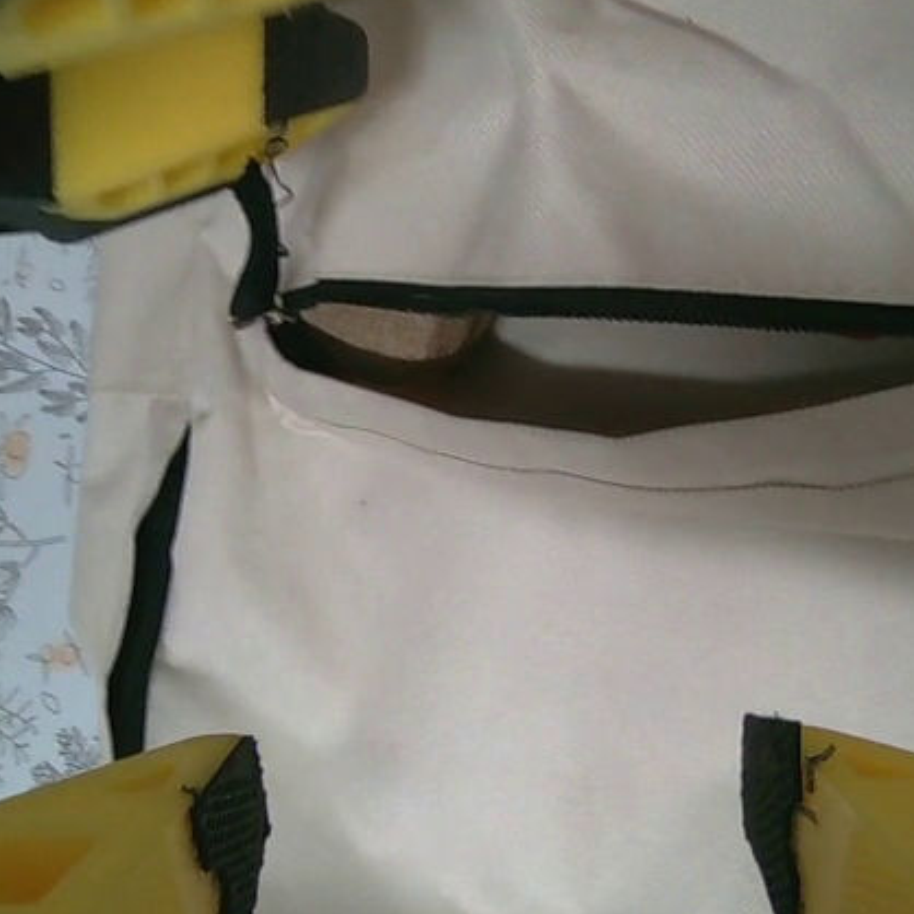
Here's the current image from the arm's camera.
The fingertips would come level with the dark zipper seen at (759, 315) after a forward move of 106 millimeters.
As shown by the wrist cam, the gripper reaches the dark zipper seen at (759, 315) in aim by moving up.
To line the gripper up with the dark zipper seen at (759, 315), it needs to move 56 millimeters to the right.
